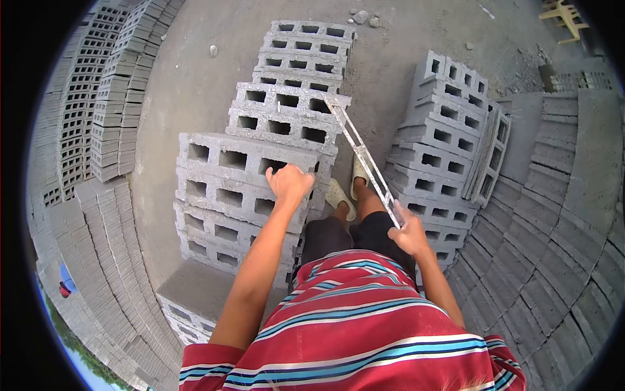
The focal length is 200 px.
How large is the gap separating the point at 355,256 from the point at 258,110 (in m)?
0.545

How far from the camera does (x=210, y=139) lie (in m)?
0.419

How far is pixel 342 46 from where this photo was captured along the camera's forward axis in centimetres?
68.2

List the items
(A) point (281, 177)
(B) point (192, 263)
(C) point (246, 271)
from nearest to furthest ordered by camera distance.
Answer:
1. (C) point (246, 271)
2. (A) point (281, 177)
3. (B) point (192, 263)

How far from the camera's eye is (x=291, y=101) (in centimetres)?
58.1

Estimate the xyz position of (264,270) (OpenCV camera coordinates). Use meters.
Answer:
(-0.114, 0.116, 0.300)

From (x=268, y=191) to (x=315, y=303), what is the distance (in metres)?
0.321

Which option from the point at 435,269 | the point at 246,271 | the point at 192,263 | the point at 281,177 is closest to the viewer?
the point at 246,271

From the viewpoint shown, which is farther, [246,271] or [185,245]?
[185,245]

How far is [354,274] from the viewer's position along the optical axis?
30.5 cm

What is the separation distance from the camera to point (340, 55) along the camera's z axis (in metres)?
0.698

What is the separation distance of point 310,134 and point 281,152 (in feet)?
1.358

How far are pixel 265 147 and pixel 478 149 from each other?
0.789 metres

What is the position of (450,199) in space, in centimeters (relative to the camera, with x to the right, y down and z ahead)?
(48.0, 0.0, 72.9)

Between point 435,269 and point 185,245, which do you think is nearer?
point 435,269

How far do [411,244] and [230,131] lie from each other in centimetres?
65.7

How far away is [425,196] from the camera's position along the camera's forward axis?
72.2 cm

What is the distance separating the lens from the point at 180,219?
18.94 inches

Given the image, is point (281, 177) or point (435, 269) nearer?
point (435, 269)

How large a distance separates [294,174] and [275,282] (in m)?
0.350

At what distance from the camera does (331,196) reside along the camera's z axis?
1128 millimetres

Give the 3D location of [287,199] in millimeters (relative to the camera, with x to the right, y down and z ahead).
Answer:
(-89, 0, 373)

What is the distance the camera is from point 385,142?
107.9 centimetres
